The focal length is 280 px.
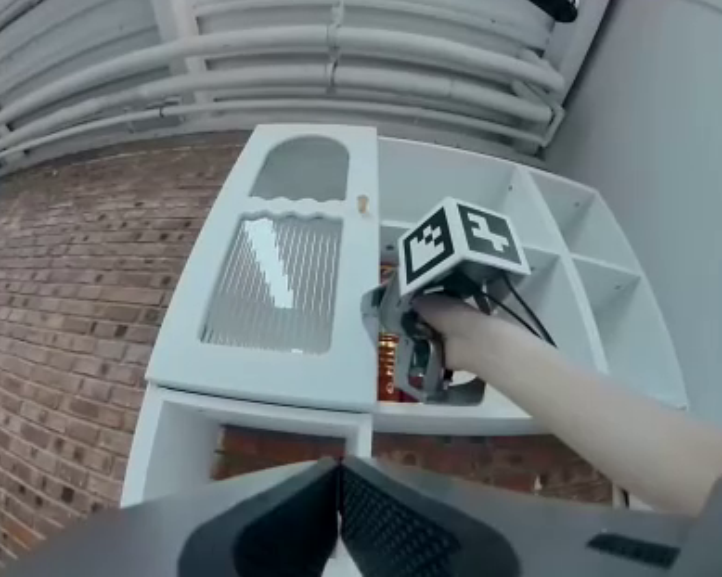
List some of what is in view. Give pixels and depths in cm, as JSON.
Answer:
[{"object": "door", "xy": [279, 288], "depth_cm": 38.9}]

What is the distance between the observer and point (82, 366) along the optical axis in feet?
1.82

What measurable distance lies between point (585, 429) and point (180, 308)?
458 millimetres

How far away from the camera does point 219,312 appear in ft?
1.18

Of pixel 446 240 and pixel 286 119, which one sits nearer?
pixel 446 240

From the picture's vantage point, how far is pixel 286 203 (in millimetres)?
476

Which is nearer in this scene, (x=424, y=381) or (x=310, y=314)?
(x=424, y=381)

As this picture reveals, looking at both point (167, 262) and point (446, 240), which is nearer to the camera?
point (446, 240)

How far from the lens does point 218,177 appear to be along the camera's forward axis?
1.02m

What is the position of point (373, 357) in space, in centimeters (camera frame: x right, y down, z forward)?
(1.7, 8.4, 33.8)

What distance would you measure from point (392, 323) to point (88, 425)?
826 millimetres

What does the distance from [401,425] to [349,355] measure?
205mm

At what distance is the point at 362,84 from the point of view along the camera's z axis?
1.05m

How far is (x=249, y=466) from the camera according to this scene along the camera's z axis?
0.49 meters

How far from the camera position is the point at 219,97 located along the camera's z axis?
1.11m

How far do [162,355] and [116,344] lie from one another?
0.53m

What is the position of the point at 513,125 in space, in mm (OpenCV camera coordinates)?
(733, -789, 1194)

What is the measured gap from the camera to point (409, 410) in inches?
13.09
